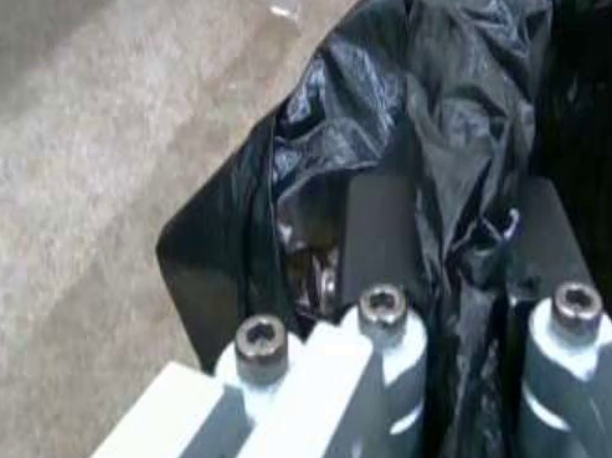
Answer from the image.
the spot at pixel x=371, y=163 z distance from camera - 0.134 m
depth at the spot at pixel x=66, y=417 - 0.436 m
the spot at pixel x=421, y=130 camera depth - 0.118 m
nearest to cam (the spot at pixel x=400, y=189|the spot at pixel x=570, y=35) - the spot at pixel x=400, y=189
